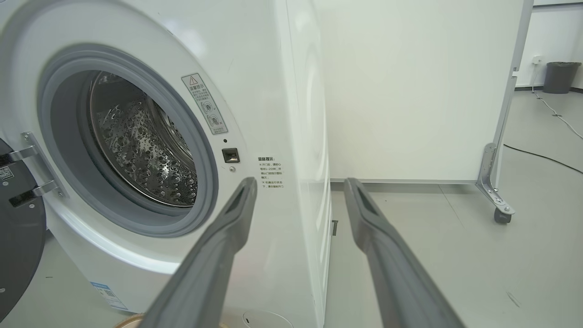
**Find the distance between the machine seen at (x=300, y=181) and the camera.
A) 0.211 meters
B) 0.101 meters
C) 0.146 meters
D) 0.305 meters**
D

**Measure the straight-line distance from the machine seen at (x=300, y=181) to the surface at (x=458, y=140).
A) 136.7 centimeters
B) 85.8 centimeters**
B

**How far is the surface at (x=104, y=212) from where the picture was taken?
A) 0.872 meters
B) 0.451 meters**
B

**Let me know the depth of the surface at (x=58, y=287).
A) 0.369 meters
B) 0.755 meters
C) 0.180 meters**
B

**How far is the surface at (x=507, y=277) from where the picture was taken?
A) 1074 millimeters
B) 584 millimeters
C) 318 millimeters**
B

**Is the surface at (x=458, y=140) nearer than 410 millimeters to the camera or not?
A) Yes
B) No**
B

